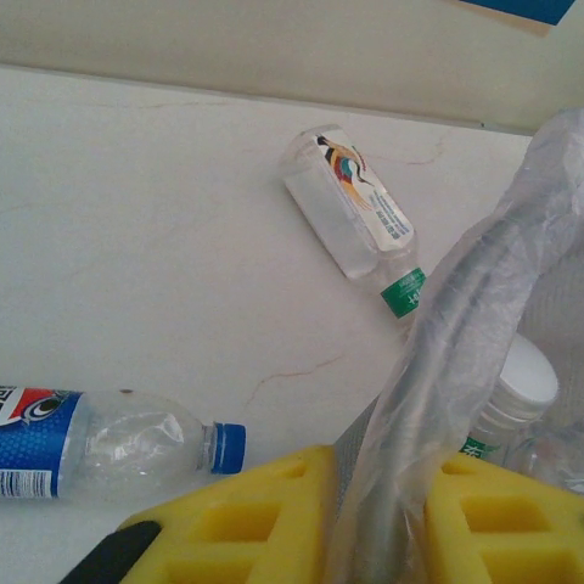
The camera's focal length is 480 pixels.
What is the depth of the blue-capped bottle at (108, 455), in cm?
27.3
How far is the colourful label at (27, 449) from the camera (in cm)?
24.7
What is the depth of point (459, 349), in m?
0.087
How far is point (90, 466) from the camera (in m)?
0.256
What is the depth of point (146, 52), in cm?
44.3
